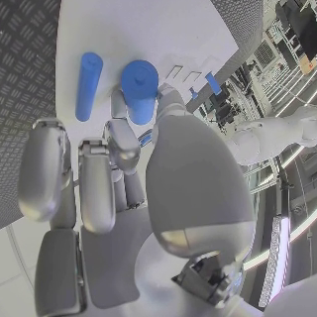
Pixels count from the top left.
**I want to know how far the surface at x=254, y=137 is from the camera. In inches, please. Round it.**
14 inches

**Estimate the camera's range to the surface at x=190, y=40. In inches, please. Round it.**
5 inches

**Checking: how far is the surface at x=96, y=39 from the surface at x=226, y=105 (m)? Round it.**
1.89 meters

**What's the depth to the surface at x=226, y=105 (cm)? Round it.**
161 centimeters

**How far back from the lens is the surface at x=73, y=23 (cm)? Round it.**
5 centimeters

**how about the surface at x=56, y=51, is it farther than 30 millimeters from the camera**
yes

